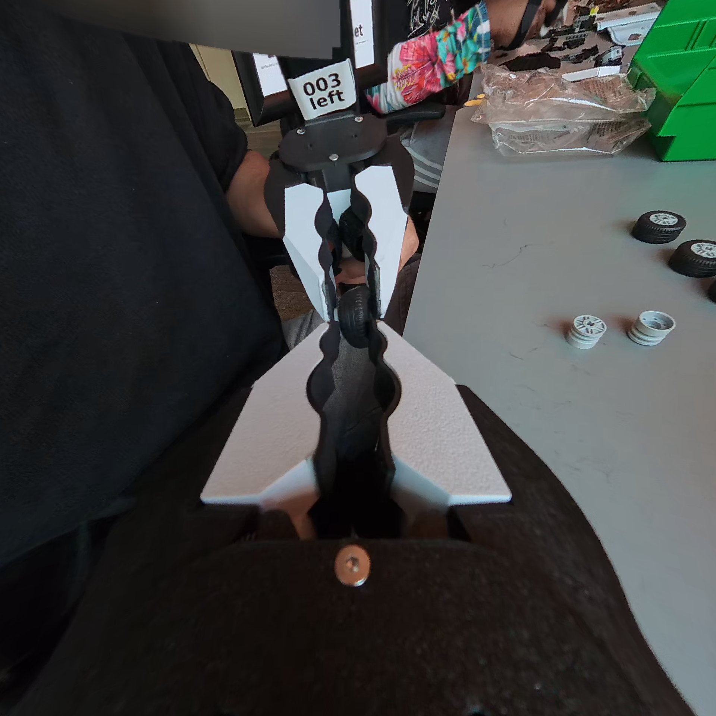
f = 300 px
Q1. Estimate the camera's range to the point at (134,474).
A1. about 22 cm

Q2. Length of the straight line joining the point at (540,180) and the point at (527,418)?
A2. about 30 cm

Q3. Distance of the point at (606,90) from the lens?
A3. about 35 cm

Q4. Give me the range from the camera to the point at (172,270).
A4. about 24 cm

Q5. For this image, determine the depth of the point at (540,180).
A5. about 34 cm

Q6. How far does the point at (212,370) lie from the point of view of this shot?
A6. about 27 cm

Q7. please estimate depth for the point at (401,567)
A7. about 5 cm

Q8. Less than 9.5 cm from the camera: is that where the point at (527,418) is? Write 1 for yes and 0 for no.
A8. 0

